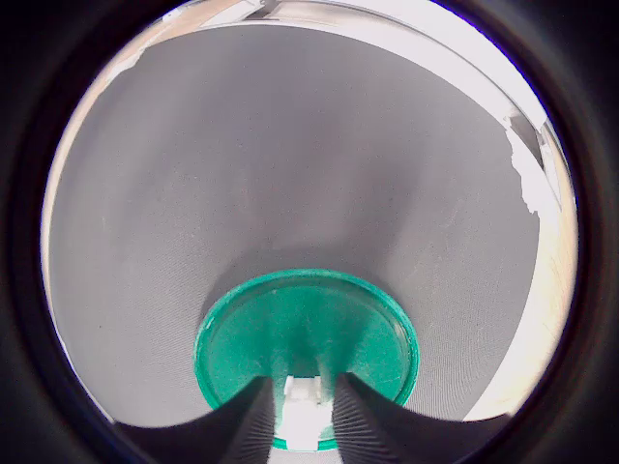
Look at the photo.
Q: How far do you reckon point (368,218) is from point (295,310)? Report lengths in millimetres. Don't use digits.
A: forty millimetres
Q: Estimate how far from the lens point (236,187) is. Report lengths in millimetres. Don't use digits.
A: ninety-three millimetres
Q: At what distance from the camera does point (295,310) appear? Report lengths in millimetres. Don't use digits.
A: eighty-eight millimetres
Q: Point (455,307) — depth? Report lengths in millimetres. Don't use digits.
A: ninety-two millimetres
